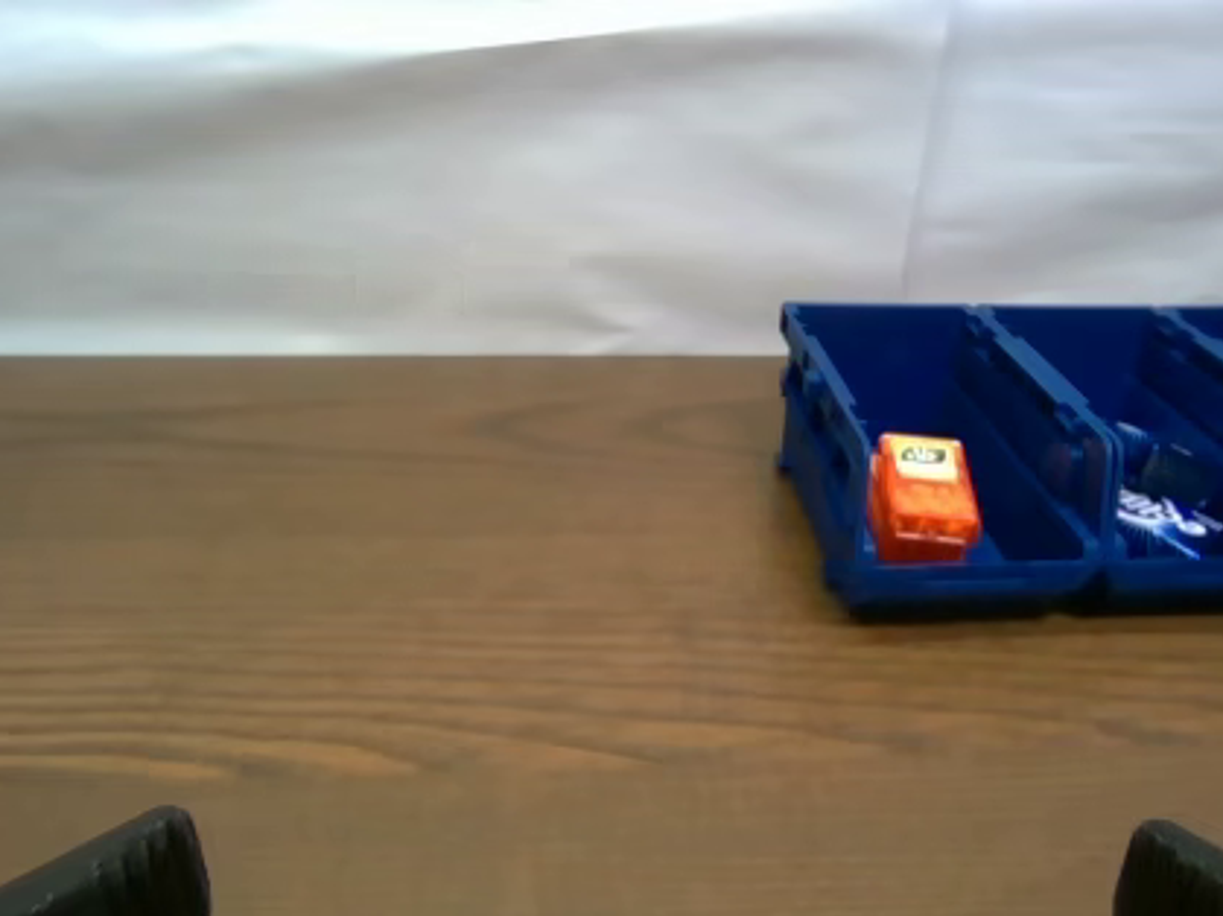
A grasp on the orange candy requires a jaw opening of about 1.6 in.
